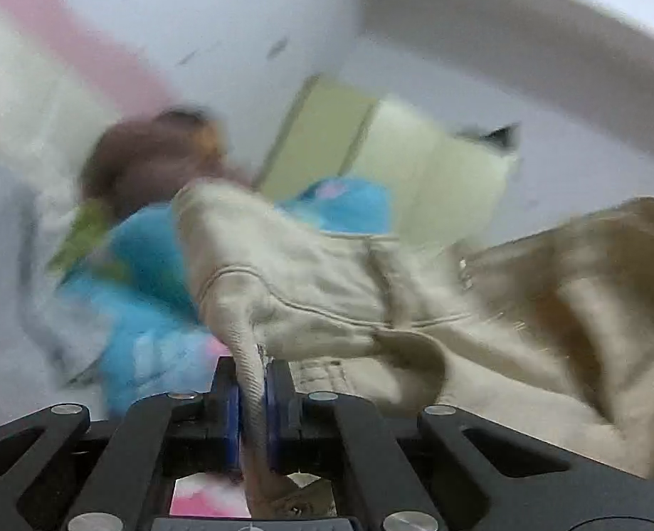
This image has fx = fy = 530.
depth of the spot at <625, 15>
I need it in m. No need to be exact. 1.9 metres.
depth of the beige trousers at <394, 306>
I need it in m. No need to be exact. 0.2 metres.
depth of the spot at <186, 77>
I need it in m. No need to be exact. 1.5 metres.
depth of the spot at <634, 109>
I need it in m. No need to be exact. 2.5 metres.
